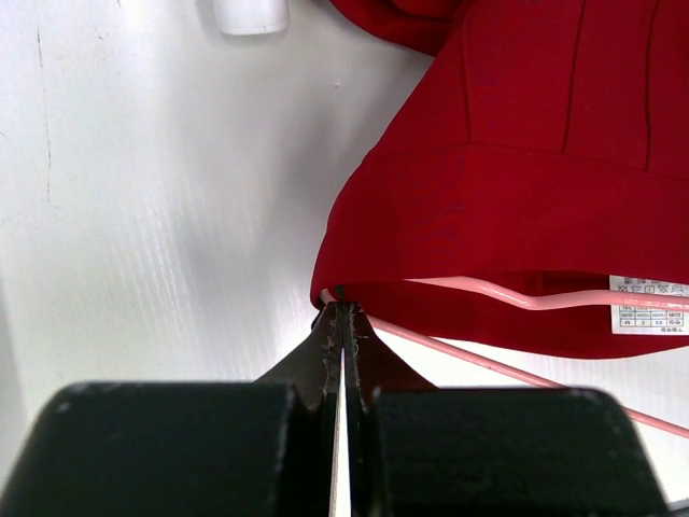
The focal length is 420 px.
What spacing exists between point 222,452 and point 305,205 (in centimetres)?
16.9

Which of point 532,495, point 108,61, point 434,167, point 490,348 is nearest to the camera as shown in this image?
point 532,495

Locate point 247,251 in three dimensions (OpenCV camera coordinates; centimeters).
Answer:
(-4.2, -0.3, 19.8)

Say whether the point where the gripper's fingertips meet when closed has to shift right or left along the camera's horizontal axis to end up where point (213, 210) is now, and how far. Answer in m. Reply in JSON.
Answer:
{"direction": "left", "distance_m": 0.054}

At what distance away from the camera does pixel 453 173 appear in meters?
0.147

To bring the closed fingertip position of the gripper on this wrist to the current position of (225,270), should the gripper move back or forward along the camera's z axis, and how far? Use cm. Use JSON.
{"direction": "forward", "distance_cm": 4.9}

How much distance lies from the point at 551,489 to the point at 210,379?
0.195 meters

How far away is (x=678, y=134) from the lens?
167 mm

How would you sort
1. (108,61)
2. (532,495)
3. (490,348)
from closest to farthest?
(532,495), (108,61), (490,348)

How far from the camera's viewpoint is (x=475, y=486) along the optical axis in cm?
3.1

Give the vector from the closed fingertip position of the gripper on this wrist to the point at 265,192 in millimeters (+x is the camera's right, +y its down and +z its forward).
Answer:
(-31, -47, 45)

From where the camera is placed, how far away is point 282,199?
0.644 ft

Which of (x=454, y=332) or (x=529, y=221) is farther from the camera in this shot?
(x=454, y=332)

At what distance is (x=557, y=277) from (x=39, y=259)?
0.751 ft

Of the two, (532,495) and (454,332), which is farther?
(454,332)

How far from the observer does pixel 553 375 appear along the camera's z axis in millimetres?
228

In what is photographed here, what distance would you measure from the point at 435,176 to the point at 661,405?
0.217 m

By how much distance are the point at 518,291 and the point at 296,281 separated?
100 mm

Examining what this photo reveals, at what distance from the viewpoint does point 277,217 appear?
197 millimetres

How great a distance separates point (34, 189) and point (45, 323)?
60 millimetres

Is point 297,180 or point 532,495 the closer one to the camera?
point 532,495

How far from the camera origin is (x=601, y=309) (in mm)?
195

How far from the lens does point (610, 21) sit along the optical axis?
0.165 m

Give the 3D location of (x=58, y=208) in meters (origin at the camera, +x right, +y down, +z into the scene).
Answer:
(-0.120, -0.021, 0.186)

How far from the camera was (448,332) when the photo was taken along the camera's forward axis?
198 mm

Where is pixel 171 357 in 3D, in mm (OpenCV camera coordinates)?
(-78, 46, 202)

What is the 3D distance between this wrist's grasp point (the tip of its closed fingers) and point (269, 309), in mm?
63
